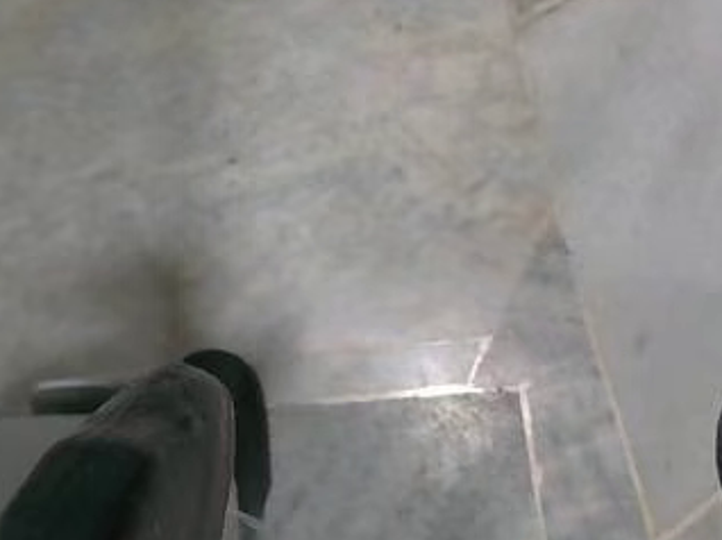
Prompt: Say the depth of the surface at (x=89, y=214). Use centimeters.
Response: 64.4 cm

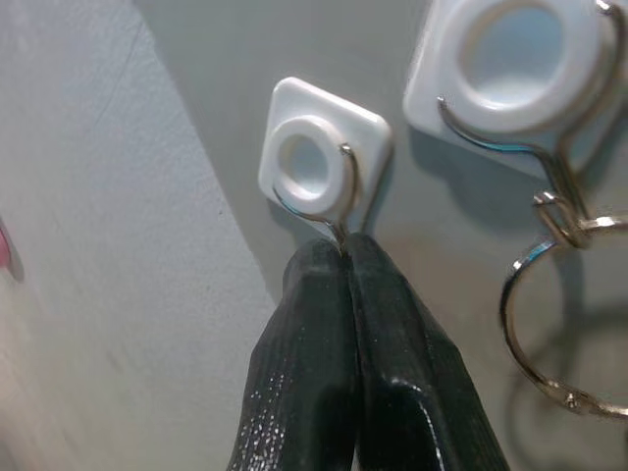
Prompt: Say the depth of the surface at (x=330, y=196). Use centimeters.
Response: 11.5 cm

